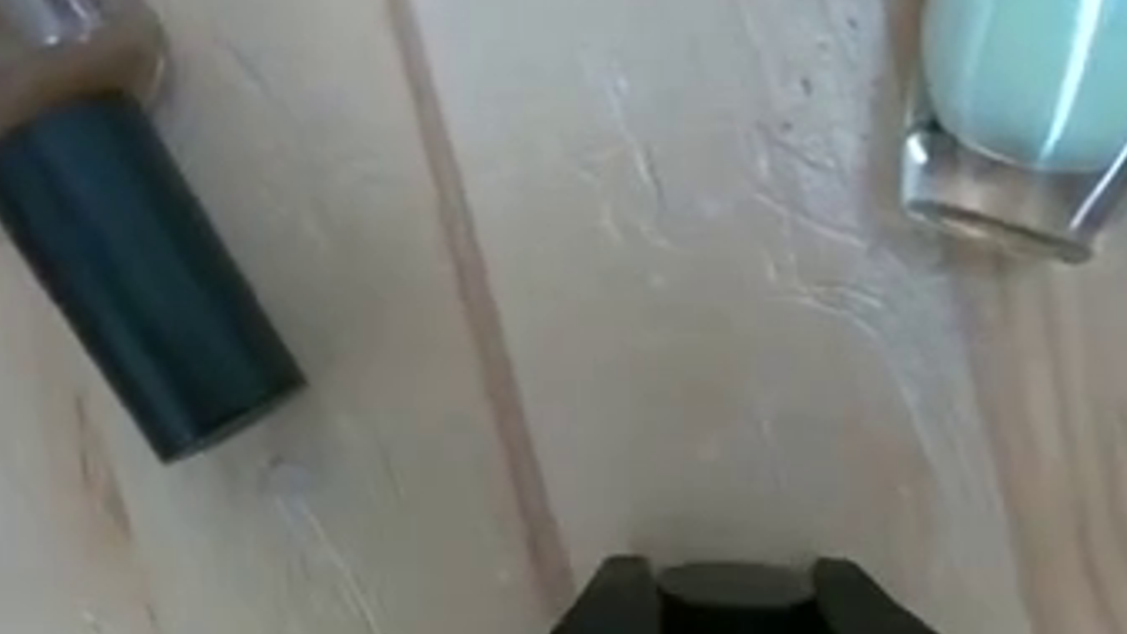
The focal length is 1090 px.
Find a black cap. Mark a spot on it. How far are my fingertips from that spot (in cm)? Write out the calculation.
Where the fingertips would meet: at (731, 610), depth ≈ 10.9 cm
Black cap: at (85, 188), depth ≈ 9.2 cm
Ahead = object depth - fingertip depth = 9.2 - 10.9 = -1.7 cm
Right of the fingertips ≈ -5.7 cm
Down from the fingertips ≈ -3.9 cm
Straight-line distance = sqrt(ahead^2 + right^2 + down^2) = sqrt((-1.7)^2 + (-5.7)^2 + (-3.9)^2) = 7.1 cm
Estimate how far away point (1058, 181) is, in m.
0.091
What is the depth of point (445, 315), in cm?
10.1
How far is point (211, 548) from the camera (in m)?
0.105
